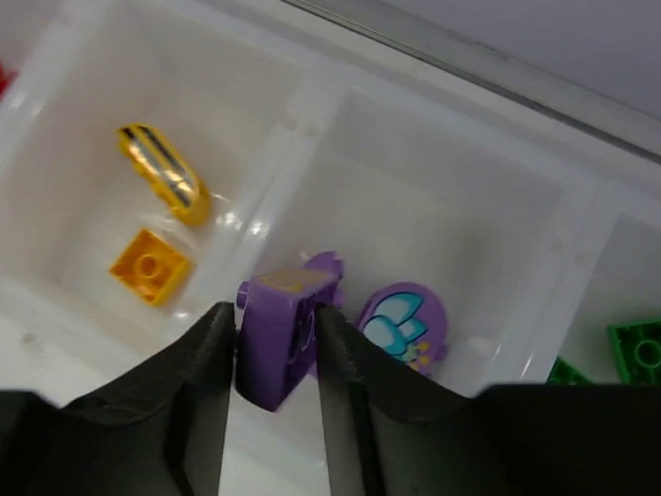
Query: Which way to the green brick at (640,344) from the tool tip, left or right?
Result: Right.
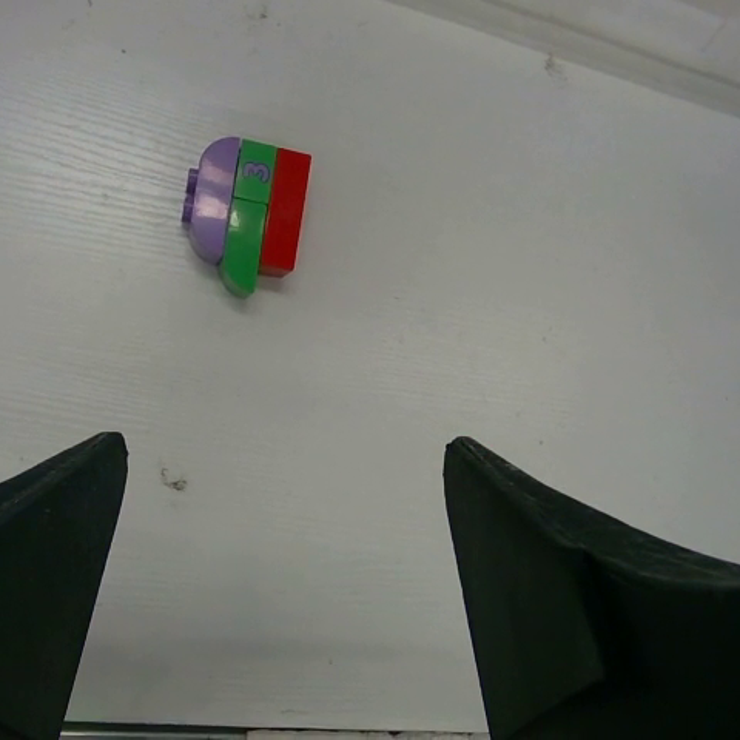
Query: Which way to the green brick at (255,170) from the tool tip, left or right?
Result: Left.
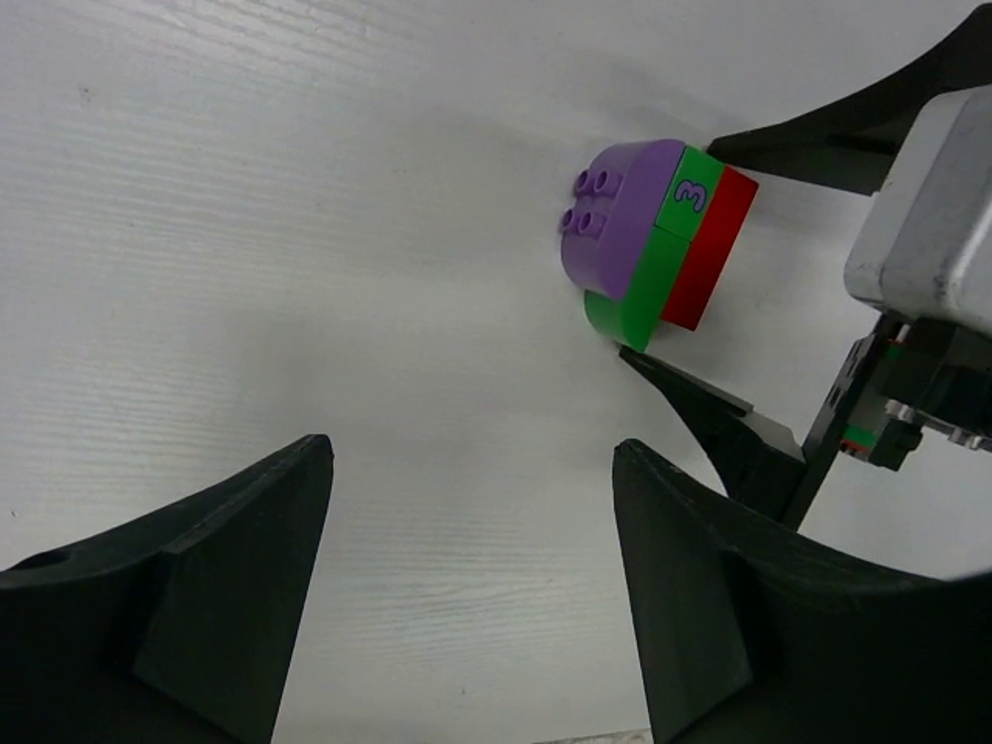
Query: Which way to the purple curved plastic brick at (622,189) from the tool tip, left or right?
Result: Right.
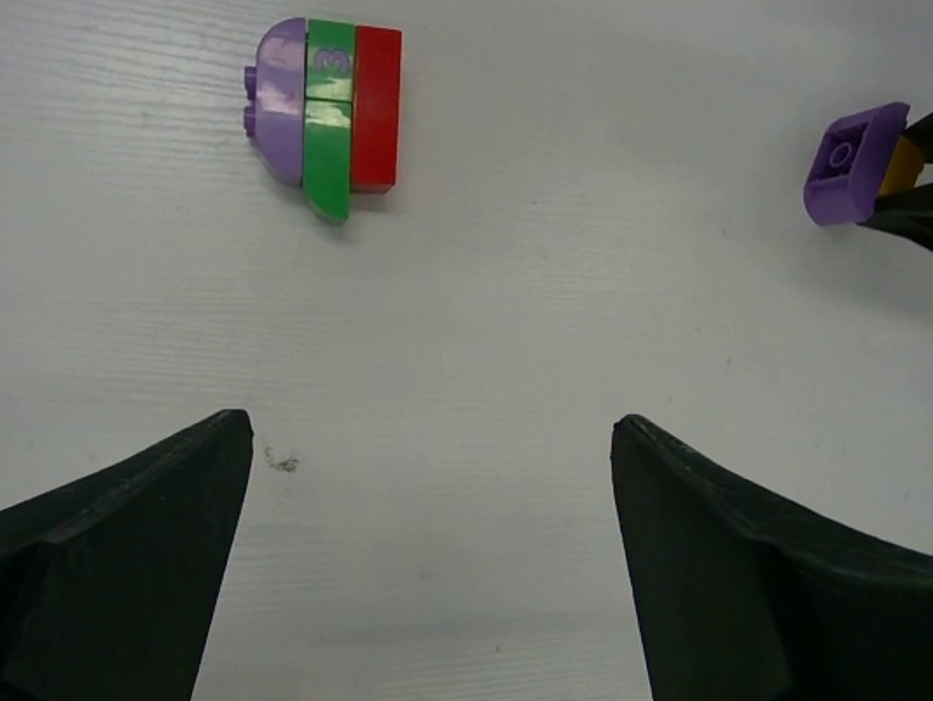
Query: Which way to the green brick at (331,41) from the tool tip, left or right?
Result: Left.
